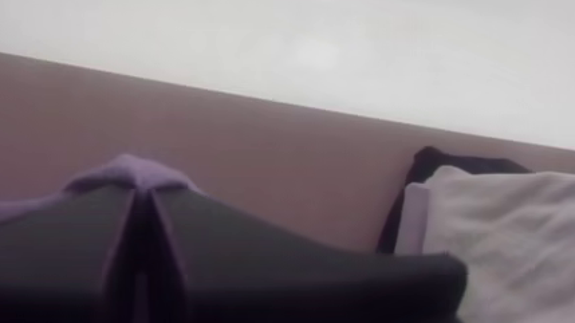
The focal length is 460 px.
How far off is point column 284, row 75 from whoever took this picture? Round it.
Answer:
50 cm
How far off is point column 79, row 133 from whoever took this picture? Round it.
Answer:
33 cm
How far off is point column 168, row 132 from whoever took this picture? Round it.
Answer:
33 cm
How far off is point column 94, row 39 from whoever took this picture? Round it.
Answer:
52 cm
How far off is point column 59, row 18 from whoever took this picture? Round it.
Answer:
50 cm
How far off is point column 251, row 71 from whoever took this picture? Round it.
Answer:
50 cm
